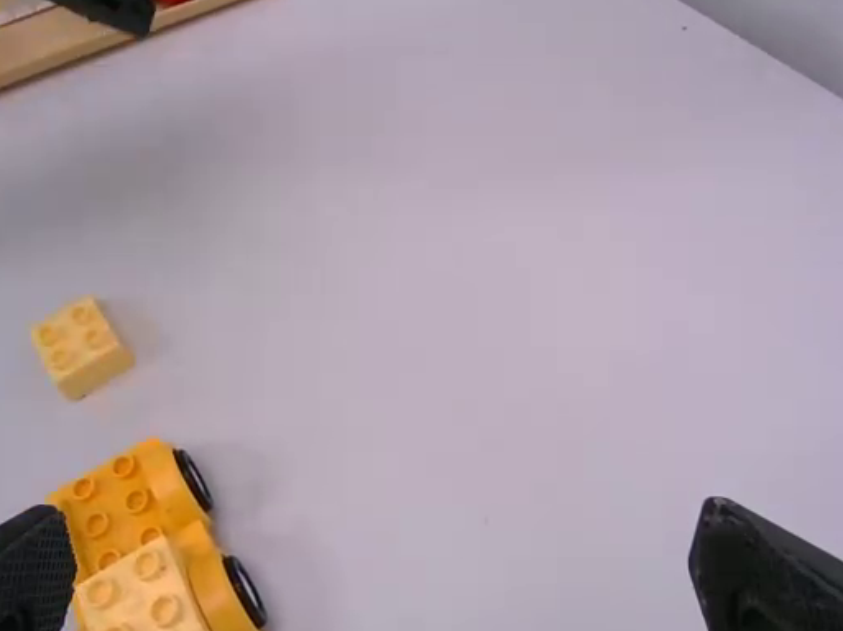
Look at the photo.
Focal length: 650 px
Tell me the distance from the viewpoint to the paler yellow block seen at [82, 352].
28.3 centimeters
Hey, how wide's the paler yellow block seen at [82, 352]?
3.1 centimeters
